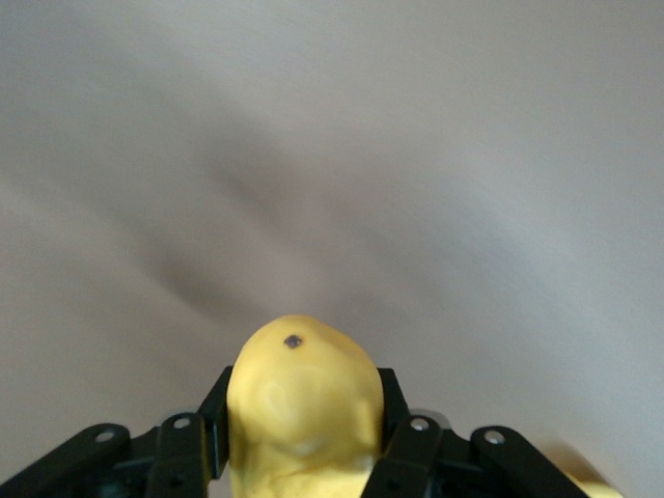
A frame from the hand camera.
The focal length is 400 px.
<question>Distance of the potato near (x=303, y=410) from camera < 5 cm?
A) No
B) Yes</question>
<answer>A) No</answer>
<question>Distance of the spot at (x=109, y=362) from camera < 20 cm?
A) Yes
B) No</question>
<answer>B) No</answer>
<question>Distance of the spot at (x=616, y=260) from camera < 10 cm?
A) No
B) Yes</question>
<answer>A) No</answer>
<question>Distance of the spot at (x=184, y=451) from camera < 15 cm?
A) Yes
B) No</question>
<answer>A) Yes</answer>
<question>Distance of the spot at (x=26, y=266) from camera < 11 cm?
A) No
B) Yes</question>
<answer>A) No</answer>
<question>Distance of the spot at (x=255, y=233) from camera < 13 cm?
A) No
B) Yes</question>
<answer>A) No</answer>
